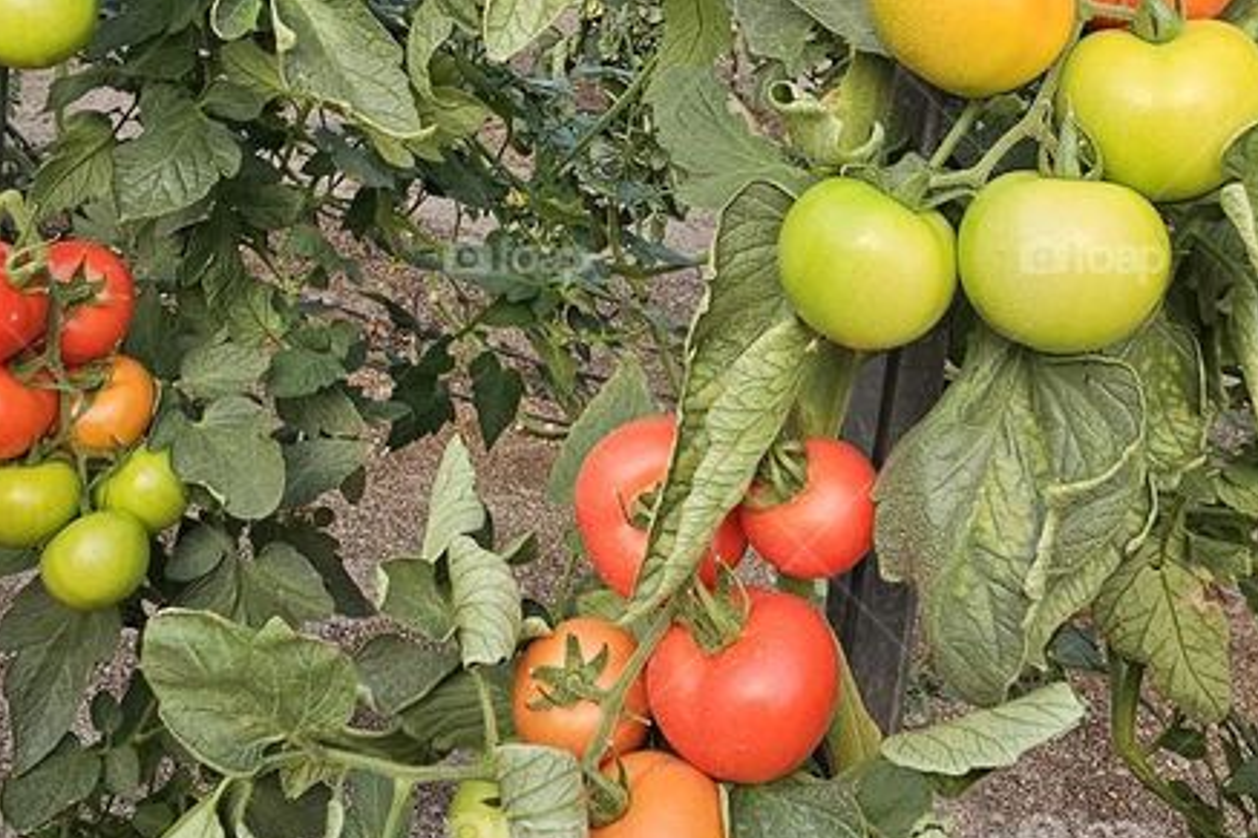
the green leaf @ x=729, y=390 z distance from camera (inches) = 29.7
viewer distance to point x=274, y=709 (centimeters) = 83.6
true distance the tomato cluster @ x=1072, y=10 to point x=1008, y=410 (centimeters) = 13.7
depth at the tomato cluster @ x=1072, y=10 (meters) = 0.726
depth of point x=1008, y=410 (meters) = 0.757
